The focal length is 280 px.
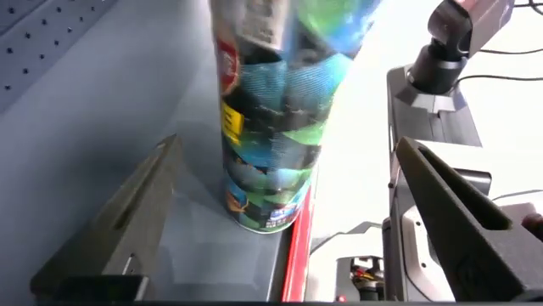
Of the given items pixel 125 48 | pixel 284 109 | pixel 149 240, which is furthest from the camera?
pixel 125 48

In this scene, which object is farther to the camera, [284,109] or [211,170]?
[211,170]

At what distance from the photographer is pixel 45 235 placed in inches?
8.33

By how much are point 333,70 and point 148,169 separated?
7.5cm

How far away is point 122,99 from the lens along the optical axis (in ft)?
0.949

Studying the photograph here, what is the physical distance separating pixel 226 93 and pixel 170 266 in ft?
0.493

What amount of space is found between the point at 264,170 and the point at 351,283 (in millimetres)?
933

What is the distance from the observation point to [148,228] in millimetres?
89

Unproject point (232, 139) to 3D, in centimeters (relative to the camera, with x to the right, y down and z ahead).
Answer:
(-1.9, -0.9, 14.0)

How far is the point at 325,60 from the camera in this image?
0.095 metres

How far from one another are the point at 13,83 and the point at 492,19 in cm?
59.4

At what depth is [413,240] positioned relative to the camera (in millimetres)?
401

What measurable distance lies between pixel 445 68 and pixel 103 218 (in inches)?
21.50

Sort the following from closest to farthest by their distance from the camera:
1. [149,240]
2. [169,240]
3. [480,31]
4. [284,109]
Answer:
1. [149,240]
2. [284,109]
3. [169,240]
4. [480,31]

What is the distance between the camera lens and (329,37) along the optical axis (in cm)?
8.8

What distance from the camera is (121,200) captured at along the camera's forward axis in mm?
85

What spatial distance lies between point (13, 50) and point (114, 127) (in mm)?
116

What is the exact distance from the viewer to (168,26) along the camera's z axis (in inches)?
14.44

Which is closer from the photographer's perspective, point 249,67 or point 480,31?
point 249,67

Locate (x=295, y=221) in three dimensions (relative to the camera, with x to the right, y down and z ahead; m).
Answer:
(0.022, 0.053, 0.237)

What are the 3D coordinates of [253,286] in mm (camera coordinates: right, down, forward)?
(-12, 94, 204)

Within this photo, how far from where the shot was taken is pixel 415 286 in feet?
1.221

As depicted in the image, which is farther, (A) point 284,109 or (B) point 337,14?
(A) point 284,109
